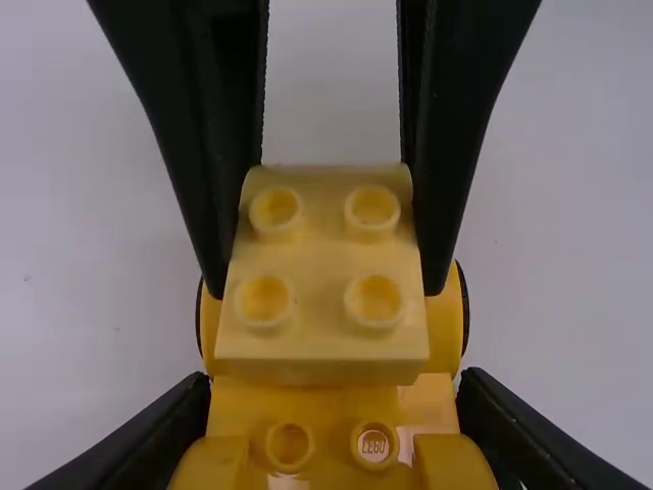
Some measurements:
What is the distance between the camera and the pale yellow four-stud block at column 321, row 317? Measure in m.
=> 0.065
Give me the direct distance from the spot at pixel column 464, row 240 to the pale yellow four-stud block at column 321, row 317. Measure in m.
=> 0.079
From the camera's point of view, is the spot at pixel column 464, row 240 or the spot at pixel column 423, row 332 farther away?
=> spot at pixel column 464, row 240
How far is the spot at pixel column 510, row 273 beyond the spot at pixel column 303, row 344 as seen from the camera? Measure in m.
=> 0.059
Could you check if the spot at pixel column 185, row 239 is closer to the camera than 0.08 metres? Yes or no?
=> No.
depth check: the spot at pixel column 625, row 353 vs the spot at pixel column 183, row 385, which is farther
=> spot at pixel column 625, row 353
